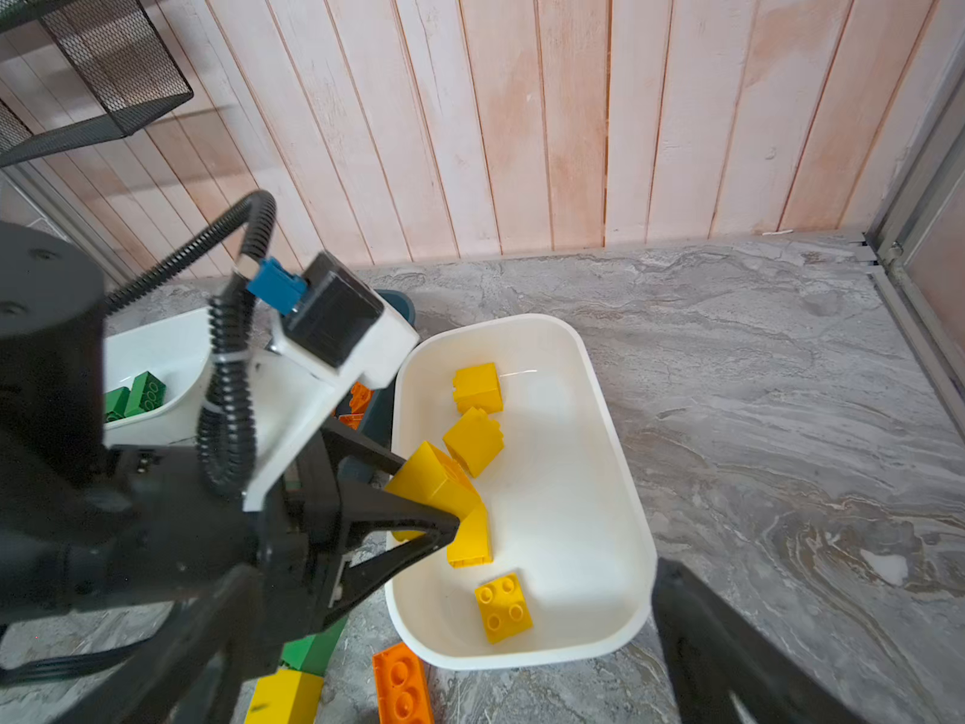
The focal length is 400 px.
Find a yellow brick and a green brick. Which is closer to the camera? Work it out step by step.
Yellow brick: pixel (477, 381), depth: about 38.0 cm
Green brick: pixel (148, 393), depth: about 51.9 cm
Comparison: 38.0 < 51.9
Answer: yellow brick
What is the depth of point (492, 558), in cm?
30.2
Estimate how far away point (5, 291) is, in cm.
9.9
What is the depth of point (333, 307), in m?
0.141
